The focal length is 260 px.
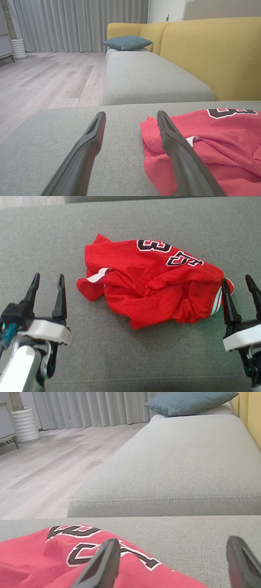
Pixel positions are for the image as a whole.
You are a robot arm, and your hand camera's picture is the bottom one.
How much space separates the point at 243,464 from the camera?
704 mm

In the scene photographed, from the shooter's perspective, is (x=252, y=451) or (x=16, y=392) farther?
(x=16, y=392)

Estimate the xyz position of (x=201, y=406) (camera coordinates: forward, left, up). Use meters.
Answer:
(1.637, -0.437, 0.509)

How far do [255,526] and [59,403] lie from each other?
4126mm

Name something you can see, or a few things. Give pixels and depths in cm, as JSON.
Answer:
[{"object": "blue pillow", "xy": [190, 399], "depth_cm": 165.2}]

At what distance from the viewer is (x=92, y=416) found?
4.066 m

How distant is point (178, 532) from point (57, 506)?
1.243 m

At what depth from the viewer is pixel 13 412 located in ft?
11.082

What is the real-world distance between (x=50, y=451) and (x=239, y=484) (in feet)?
8.332

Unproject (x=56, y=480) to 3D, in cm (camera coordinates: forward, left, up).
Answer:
(198.6, 51.7, 5.9)

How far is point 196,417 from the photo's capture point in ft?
4.923

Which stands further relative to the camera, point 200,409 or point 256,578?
point 200,409

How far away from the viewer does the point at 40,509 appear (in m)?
1.537

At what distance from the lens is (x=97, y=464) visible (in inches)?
88.58

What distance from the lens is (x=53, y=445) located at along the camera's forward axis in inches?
123.79

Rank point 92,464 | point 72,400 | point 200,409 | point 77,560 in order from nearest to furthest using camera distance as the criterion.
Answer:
1. point 77,560
2. point 200,409
3. point 92,464
4. point 72,400

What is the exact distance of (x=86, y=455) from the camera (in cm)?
257.0

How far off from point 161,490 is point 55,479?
1.495 metres
